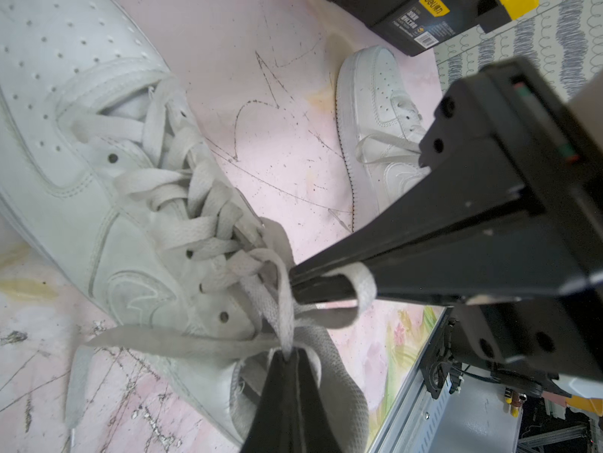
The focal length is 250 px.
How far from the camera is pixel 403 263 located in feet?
0.28

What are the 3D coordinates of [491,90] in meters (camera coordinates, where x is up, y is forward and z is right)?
(0.044, 0.089, 0.065)

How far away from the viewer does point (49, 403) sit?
13.5cm

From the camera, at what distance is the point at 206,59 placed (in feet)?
0.65

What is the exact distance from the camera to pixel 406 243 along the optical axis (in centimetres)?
8.7

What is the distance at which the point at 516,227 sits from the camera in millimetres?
76

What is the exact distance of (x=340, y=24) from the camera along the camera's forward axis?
315mm

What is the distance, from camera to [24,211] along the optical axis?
4.27 inches

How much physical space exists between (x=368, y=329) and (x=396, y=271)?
0.28m

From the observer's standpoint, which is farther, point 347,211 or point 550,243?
point 347,211

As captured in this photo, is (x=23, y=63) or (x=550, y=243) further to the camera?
(x=23, y=63)

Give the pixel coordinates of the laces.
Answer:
[182,188]

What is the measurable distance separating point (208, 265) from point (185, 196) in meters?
0.03

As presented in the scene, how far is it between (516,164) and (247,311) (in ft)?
0.33

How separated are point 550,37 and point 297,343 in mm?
666

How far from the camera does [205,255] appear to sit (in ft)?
0.33

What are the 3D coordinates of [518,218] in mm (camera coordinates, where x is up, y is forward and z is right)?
(2, 78, 63)

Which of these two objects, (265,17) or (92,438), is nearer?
(92,438)
